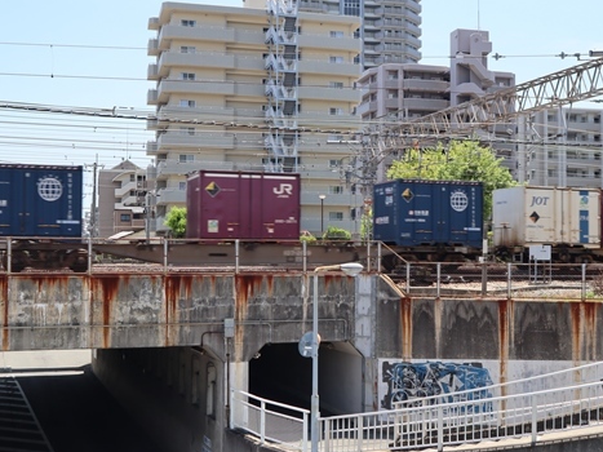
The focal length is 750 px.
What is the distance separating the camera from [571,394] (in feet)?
75.6

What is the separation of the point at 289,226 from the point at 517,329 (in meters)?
10.8

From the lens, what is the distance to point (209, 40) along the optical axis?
254 ft

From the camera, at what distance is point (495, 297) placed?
2402 cm

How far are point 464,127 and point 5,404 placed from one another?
28916 millimetres

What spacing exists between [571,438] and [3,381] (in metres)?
36.8

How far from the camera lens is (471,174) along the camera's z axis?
5598cm

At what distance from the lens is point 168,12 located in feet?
254

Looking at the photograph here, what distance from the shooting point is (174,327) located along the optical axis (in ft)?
74.7

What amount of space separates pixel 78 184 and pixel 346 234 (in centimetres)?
4196

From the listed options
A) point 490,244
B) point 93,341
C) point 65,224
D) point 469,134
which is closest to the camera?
point 93,341

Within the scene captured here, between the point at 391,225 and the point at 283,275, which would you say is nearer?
the point at 283,275

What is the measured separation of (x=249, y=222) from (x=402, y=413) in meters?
11.3

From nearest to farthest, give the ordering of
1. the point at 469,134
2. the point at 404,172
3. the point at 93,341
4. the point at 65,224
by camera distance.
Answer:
the point at 93,341 < the point at 65,224 < the point at 469,134 < the point at 404,172

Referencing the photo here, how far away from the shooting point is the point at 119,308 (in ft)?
73.2

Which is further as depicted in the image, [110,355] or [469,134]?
[469,134]

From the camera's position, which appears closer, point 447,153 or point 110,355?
point 110,355

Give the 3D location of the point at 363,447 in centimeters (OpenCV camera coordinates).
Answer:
(161, 574, 1949)

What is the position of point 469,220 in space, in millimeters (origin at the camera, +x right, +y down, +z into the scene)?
(7511, -260, 33511)

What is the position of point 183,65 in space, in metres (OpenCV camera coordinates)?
(-11.88, -16.27, 76.52)

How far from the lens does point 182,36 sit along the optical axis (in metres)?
76.5

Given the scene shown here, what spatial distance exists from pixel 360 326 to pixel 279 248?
20.8 feet

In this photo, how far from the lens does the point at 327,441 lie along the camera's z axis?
61.2 feet
